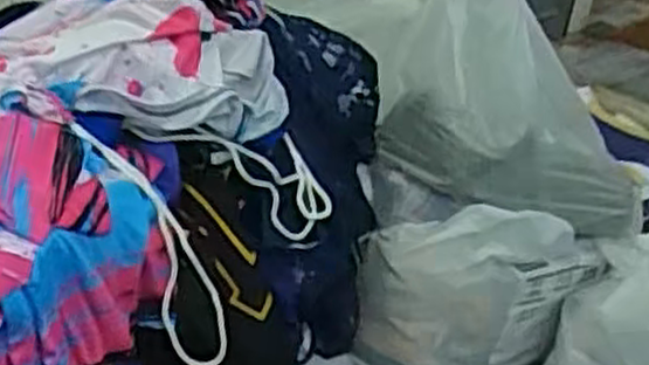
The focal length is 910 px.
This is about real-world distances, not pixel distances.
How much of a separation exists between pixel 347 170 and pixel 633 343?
43.6cm

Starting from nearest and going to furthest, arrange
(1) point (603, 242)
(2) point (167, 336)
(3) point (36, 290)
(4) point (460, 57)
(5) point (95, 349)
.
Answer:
(3) point (36, 290) < (5) point (95, 349) < (2) point (167, 336) < (4) point (460, 57) < (1) point (603, 242)

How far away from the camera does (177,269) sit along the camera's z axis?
3.376ft

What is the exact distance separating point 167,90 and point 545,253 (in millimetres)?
574

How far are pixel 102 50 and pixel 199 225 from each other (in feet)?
0.734

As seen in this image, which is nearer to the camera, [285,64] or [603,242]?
[285,64]

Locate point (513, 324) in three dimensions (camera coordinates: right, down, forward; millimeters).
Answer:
(265, 198, 1306)

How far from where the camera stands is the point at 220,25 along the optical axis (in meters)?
1.086

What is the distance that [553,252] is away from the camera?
1279 mm

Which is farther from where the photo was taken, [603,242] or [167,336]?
[603,242]

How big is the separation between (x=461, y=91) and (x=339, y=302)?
316 millimetres

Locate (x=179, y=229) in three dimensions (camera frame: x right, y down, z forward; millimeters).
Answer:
(-163, 53, 1026)

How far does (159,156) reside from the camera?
1036 mm

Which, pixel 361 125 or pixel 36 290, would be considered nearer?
pixel 36 290

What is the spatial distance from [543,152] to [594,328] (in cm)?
24.8

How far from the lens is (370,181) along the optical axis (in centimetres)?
131.3

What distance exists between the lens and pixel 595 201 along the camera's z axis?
1.335 m

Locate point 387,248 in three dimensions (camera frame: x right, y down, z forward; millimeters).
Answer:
(86, 90, 1269)

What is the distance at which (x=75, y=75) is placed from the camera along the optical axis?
0.990 metres

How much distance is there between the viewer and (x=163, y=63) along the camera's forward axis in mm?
1021

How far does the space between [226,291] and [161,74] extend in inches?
10.19

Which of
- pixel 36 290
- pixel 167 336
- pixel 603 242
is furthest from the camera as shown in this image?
pixel 603 242

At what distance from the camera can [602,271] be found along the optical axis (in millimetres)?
1373
